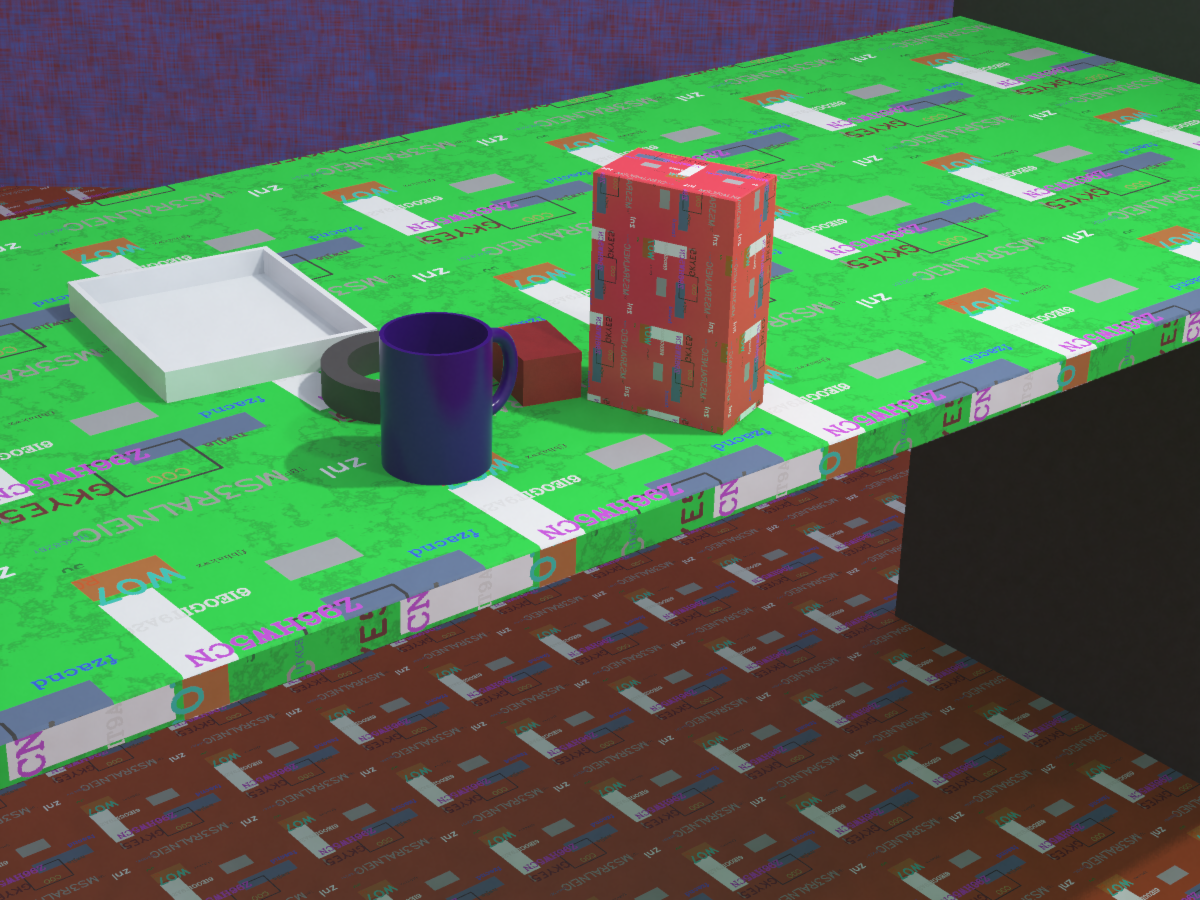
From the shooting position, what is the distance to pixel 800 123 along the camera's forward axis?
214.8 centimetres

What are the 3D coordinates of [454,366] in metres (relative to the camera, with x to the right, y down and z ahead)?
(-0.092, -0.053, 1.389)

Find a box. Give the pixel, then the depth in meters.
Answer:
(680,288), 1.474 meters

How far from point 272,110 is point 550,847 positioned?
2.237 metres

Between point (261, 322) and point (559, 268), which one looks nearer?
point (261, 322)

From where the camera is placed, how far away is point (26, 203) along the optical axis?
424.0cm

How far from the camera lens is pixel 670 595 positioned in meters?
2.926

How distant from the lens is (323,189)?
76.26 inches

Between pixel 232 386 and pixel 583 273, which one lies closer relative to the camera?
pixel 232 386

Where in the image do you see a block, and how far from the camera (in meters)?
(541, 364), 1.528 meters

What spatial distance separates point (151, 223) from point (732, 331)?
607 millimetres

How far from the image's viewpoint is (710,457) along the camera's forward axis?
1.470 meters

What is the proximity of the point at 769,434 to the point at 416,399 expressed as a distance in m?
0.257

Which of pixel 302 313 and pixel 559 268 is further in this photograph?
pixel 559 268

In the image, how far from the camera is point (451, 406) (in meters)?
1.400

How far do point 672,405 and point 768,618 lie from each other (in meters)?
1.398

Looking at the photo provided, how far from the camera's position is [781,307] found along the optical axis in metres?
1.714

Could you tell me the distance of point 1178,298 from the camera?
175.3cm

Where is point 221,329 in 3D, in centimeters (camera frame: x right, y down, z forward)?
(-28.1, -9.0, 163.9)
